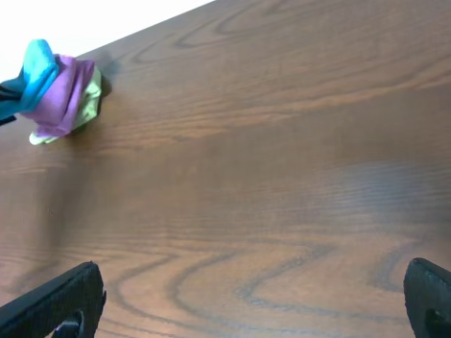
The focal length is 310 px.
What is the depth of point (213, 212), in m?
0.400
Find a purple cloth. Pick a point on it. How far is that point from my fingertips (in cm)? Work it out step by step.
Where the fingertips would meet: pixel (247, 286), depth ≈ 9.5 cm
Purple cloth: pixel (55, 111), depth ≈ 56.9 cm
Ahead = object depth − fingertip depth = 56.9 − 9.5 = 47.4 cm
Right of the fingertips ≈ -35.5 cm
Down from the fingertips ≈ -14.5 cm
Distance = √(ahead² + right² + down²) = √(47.4² + (-35.5)² + (-14.5)²) = 61.0 cm
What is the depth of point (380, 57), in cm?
40.4
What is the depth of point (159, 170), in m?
0.476
